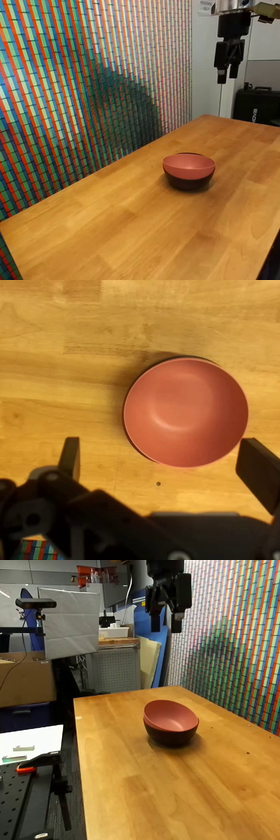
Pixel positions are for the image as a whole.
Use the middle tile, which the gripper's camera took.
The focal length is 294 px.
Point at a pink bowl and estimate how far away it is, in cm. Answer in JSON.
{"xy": [186, 412], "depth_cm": 50.5}
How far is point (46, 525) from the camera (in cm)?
11.6
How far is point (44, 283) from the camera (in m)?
0.432
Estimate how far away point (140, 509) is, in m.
0.577
